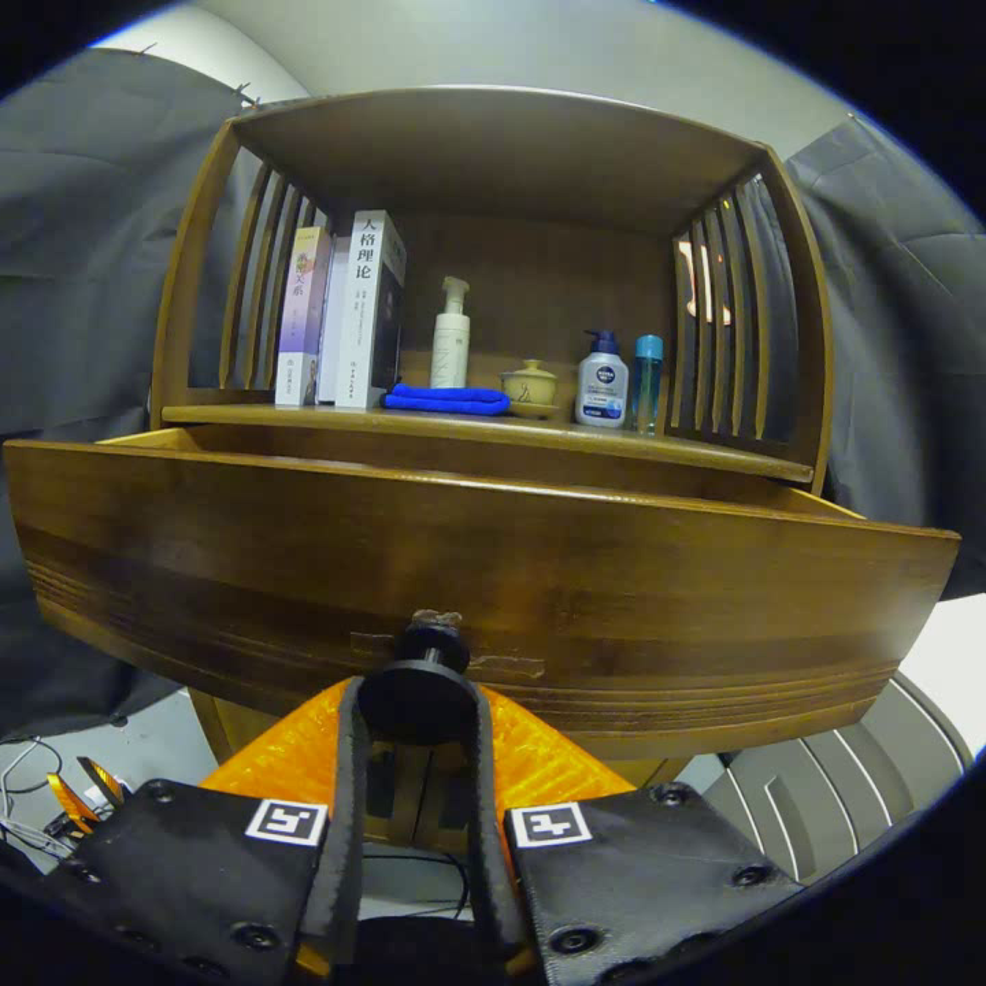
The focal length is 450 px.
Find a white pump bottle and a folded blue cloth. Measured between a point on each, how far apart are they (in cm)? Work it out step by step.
White pump bottle: pixel (451, 336), depth ≈ 51.5 cm
Folded blue cloth: pixel (448, 399), depth ≈ 47.9 cm
Offset in the image plane ≈ 10.7 cm
Depth offset = 51.5 − 47.9 = 3.6 cm
Distance = √(offset in the image plane² + depth offset²) = √(10.7² + 3.6²) = 11.3 cm
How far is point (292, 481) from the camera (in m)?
0.150
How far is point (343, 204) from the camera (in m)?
0.529
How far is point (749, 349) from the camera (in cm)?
34.4
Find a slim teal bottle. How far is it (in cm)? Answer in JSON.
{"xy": [648, 381], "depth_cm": 50.1}
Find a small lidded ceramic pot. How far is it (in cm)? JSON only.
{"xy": [530, 385], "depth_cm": 52.6}
